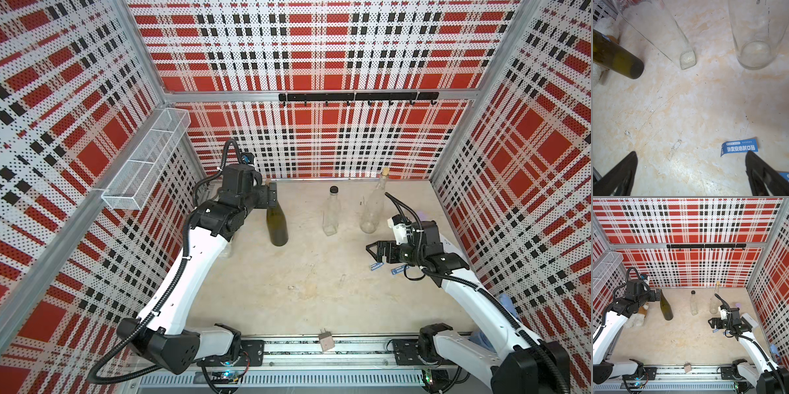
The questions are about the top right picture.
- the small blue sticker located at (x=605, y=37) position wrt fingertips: Left 0.234 meters, up 0.088 meters, forward 0.274 meters.
